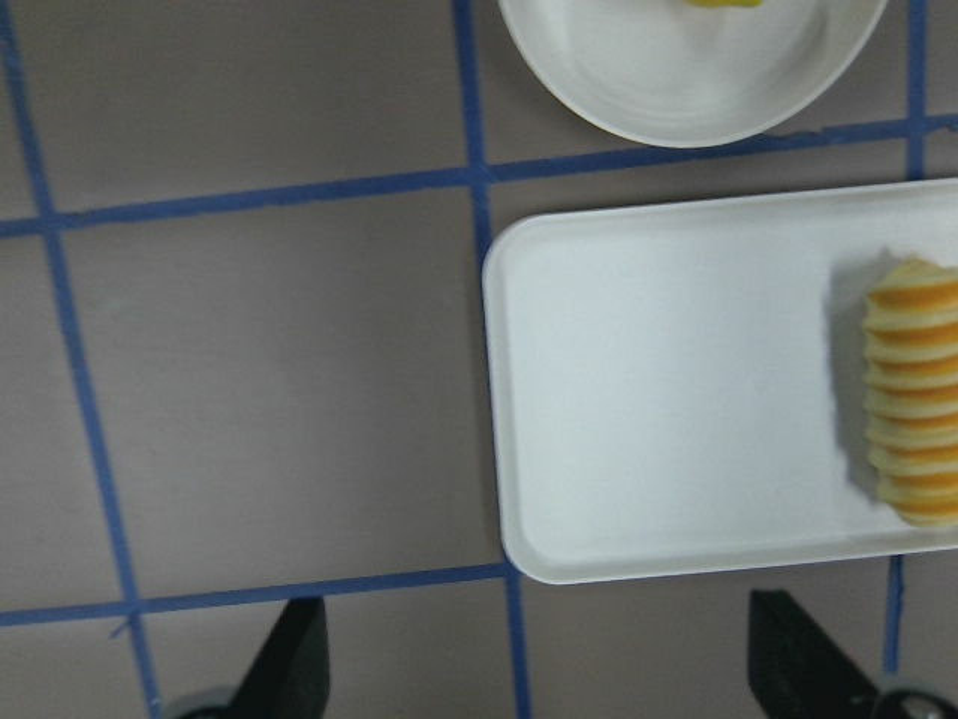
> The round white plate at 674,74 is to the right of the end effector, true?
yes
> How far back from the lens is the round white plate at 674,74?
36.6 cm
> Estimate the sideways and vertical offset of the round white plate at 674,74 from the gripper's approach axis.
right: 8.9 cm, then up: 18.4 cm
